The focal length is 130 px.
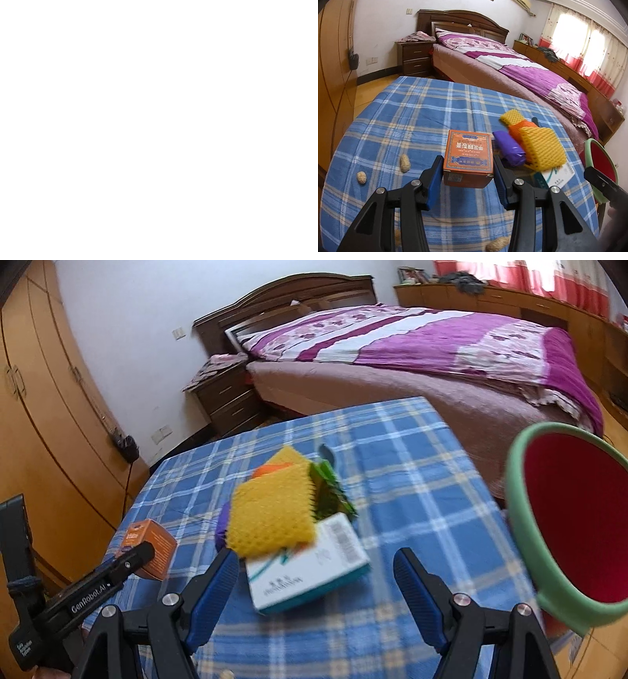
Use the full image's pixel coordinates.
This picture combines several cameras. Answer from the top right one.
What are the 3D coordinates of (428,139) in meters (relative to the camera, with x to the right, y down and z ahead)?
(-0.075, 0.022, 0.203)

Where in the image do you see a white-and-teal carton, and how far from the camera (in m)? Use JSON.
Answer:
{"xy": [558, 174], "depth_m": 0.164}

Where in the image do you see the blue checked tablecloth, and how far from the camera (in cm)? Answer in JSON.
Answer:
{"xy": [409, 118], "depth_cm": 22.4}

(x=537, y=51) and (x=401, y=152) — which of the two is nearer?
(x=401, y=152)

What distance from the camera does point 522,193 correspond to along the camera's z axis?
0.066m

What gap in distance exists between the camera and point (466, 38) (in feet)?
4.943

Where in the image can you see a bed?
(511,63)

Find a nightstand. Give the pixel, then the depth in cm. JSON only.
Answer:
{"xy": [415, 59], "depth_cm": 128.1}

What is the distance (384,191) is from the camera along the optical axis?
0.059m

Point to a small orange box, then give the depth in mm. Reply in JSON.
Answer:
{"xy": [469, 155], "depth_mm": 110}

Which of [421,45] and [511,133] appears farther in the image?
[421,45]

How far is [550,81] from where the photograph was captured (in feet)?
3.496

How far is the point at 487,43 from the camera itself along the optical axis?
172.5 centimetres

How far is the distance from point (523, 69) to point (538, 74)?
0.754ft

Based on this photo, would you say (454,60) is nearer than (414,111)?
No

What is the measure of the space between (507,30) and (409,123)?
10.522 feet

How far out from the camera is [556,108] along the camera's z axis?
68.2 cm

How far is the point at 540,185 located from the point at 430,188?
171 mm

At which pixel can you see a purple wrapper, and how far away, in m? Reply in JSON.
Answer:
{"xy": [508, 147], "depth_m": 0.192}

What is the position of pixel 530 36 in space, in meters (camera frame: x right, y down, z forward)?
(1.670, -2.546, 2.629)

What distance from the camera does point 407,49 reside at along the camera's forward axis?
1125 millimetres

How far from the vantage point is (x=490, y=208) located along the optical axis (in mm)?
143

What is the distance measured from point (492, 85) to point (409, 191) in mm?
928
